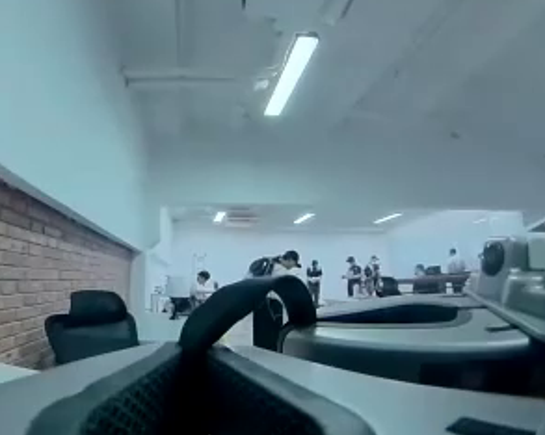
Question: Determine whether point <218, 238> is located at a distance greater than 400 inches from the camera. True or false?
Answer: False

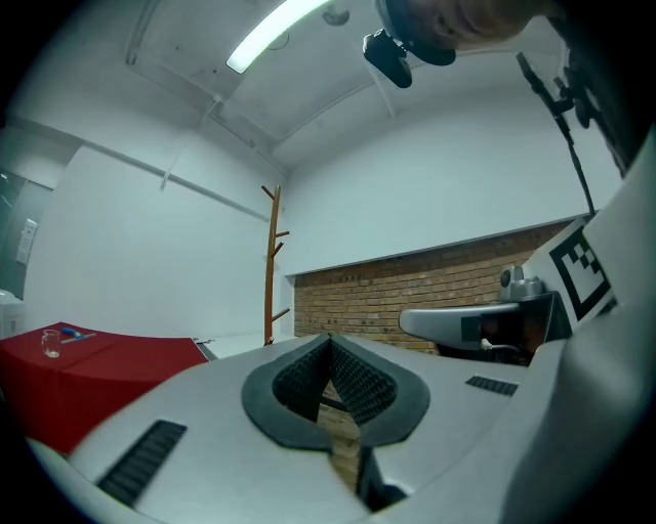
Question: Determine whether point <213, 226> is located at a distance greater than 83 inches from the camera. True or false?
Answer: False

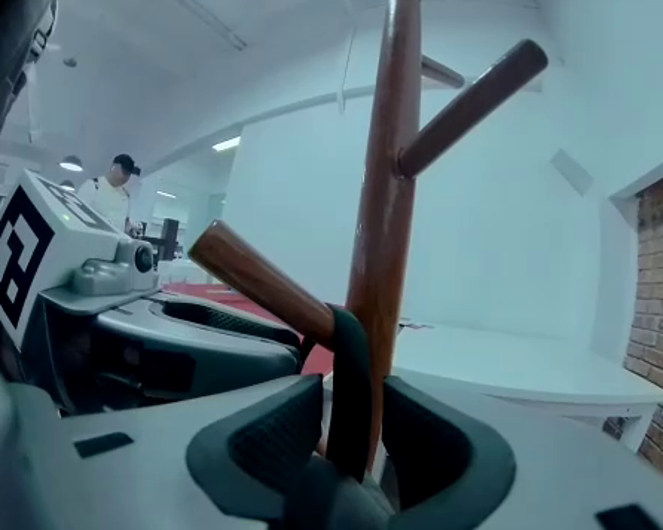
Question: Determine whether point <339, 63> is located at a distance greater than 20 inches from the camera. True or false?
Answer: True

